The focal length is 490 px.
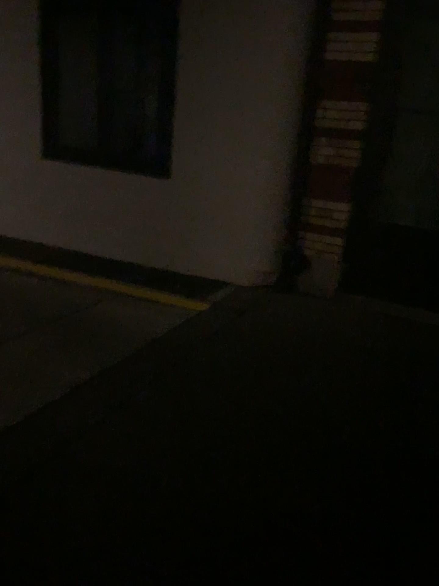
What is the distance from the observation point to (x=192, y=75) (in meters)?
4.14

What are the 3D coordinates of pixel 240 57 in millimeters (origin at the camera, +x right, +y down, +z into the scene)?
(171, -1829, 3910)

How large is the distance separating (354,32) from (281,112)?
0.76 metres

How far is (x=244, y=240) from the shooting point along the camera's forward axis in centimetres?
431

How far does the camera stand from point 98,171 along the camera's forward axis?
478 centimetres

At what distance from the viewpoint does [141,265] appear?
4.78m

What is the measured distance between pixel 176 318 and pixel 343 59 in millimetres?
2329

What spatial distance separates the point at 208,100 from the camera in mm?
4129

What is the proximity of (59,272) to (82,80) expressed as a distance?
72.2 inches

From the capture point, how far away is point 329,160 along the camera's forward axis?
156 inches

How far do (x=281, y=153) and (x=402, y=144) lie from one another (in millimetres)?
973

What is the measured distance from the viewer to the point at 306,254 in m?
4.24

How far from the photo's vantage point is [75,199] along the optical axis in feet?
16.2

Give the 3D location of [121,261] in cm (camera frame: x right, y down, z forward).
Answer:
(-97, -25, 486)

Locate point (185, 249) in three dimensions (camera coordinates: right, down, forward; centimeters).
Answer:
(-31, -35, 461)

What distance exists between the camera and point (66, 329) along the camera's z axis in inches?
129
